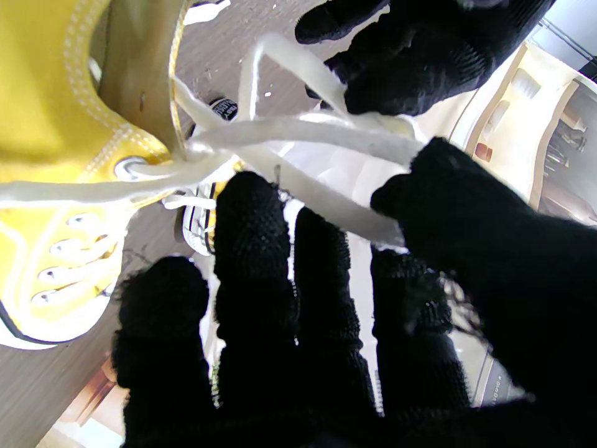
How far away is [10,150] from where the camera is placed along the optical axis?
0.115 metres

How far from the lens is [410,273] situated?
0.117 metres

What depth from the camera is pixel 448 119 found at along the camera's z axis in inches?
28.38

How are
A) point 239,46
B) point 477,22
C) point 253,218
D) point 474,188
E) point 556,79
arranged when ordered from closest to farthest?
point 474,188, point 253,218, point 477,22, point 239,46, point 556,79

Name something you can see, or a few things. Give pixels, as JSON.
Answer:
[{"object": "lace strand", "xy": [314, 134]}]

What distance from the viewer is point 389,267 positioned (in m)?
0.119

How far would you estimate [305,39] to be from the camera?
0.203 m

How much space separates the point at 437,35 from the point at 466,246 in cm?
12.1

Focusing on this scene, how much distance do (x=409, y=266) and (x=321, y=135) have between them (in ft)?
0.181

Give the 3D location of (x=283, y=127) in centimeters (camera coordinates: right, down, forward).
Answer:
(-0.5, -3.5, 12.5)

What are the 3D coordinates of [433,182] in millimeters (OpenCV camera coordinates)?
(29, -9, 72)

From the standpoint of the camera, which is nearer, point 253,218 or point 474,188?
point 474,188

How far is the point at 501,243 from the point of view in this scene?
0.060 meters

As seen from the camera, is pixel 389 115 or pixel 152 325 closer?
pixel 152 325

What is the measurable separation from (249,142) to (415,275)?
0.077 meters

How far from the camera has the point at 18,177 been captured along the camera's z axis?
0.122 metres

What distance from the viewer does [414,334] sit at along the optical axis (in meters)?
0.115

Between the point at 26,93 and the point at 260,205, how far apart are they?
0.080m
